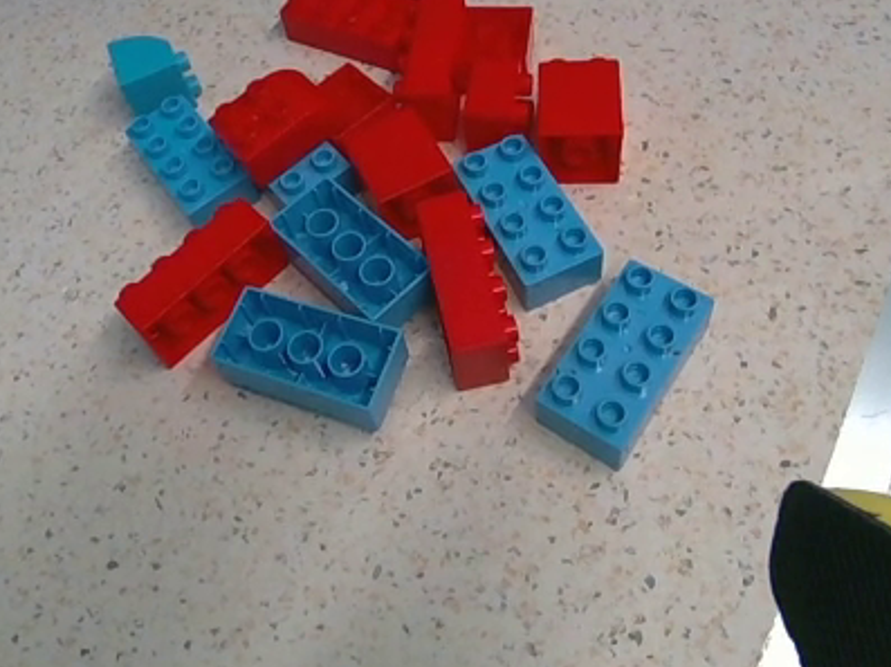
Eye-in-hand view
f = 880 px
- If this image were rotated a full 360 degrees, on which side of the red lego located at <178, 302> would the blue brick located at <627, 355> be, left or right?
= right
- In the picture, is moving to the red lego located at <178, 302> from the centre a move away from or towards the right edge?
= away from
- Would the blue brick located at <627, 355> be left of centre in a horizontally flipped copy of this image?
= yes
